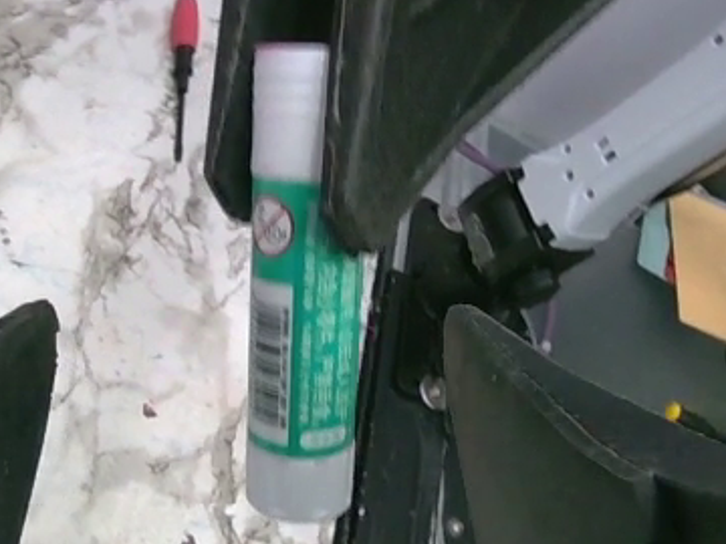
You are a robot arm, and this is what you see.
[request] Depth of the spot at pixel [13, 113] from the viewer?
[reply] 519 mm
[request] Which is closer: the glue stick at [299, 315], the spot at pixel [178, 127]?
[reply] the glue stick at [299, 315]
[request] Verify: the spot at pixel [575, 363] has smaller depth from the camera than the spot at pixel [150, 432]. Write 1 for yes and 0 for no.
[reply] 0
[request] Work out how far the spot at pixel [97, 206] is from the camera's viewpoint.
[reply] 525 mm
